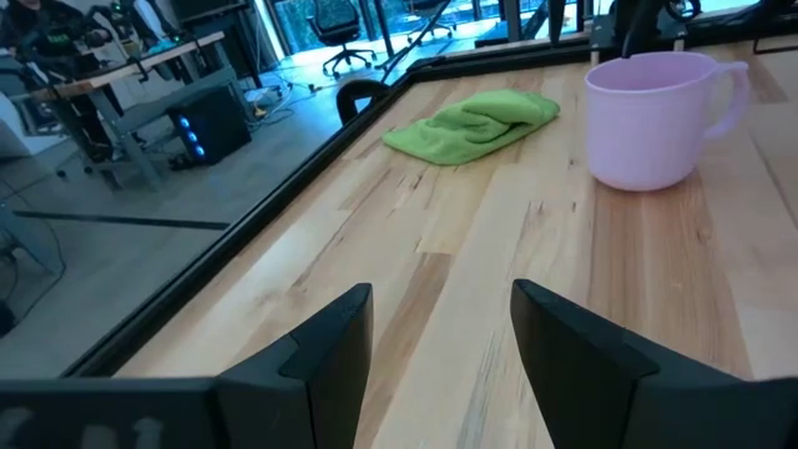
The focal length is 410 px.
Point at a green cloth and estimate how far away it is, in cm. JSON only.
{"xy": [480, 124], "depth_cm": 43.9}
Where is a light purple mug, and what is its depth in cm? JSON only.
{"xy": [650, 107], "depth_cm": 28.0}
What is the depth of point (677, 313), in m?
0.235
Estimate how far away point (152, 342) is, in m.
0.330
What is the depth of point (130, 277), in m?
2.120
